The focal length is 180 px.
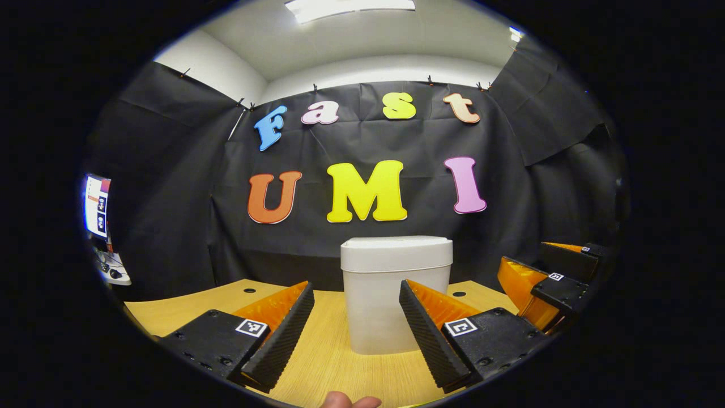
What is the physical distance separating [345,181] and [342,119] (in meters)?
0.393

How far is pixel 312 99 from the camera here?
0.885 meters

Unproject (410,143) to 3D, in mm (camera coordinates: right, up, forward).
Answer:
(230, 334, 761)

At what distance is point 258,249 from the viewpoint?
2.359ft

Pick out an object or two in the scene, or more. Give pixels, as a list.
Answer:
- wooden table (323, 362)

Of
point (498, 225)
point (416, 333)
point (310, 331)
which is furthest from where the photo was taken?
point (498, 225)

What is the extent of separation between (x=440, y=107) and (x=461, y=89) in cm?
28.7

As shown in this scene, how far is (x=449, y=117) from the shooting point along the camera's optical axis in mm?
748

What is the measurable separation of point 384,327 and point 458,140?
2.883ft

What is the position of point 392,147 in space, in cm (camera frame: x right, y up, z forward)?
(14.4, 30.5, 76.7)

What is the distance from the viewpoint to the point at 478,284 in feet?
1.891

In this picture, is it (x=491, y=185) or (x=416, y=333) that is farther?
(x=491, y=185)

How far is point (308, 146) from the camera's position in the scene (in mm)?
820

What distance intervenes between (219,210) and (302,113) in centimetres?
76.1

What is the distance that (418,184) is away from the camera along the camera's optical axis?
71.9cm

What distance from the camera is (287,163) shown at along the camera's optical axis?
2.669 feet

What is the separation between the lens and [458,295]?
20.22 inches

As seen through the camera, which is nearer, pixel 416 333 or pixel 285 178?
pixel 416 333
